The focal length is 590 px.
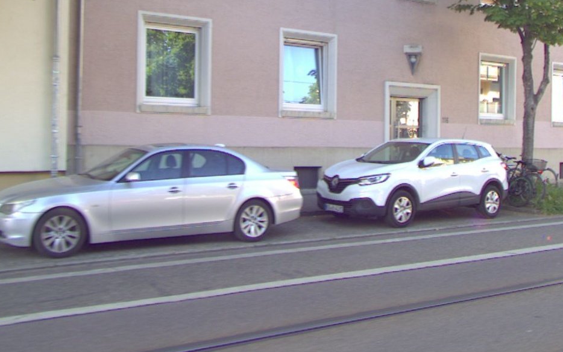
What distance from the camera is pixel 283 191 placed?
9548 mm

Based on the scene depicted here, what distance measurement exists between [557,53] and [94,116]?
15.1 m

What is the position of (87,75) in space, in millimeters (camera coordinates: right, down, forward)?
(-3810, -1881, 11420)

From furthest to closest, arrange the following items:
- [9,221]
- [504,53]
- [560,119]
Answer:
[560,119]
[504,53]
[9,221]

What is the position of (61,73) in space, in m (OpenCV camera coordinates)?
(-4.15, -1.84, 10.98)

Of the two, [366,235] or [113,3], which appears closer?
[366,235]

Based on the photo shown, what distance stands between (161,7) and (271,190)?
5040 mm

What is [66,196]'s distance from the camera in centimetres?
779

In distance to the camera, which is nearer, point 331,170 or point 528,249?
point 528,249

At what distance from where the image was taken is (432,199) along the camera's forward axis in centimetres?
1150

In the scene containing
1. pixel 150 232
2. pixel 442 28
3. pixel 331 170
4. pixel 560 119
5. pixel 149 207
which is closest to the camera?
pixel 149 207

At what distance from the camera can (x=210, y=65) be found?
12807mm

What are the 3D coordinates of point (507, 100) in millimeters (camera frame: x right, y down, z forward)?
(6882, -2215, 18152)

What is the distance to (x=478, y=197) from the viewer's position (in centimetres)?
1229

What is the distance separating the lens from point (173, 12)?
40.2ft

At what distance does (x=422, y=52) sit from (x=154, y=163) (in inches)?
357

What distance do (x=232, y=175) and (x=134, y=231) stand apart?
1676 mm

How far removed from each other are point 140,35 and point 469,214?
7.51 meters

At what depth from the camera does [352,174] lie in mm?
10851

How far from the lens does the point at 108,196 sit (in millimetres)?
8094

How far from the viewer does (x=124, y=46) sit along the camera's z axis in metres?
11.8

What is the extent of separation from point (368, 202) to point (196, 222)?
3.32 metres

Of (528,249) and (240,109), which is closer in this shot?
(528,249)
